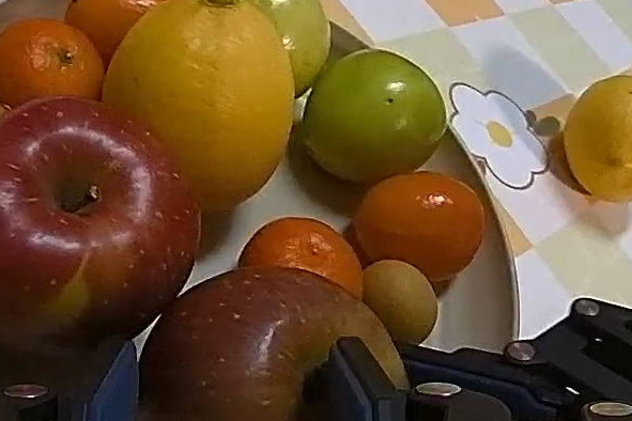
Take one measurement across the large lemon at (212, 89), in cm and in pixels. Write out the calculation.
True size: about 5.4 cm
Opposite edges: (144, 15), (279, 162)
Apparent size = sqrt((279 - 144)^2 + (162 - 15)^2) = 200 px
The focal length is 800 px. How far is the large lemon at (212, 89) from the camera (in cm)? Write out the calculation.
Distance from the camera = focal length * true size / apparent size = 800 * 5.4 / 200 = 21.6 cm
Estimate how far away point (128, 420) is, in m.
0.130
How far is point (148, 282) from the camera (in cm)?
16.8
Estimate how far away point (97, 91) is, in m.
0.228
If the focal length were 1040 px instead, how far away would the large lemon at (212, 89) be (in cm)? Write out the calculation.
Distance from the camera = focal length * true size / apparent size = 1040 * 5.4 / 200 = 28.1 cm
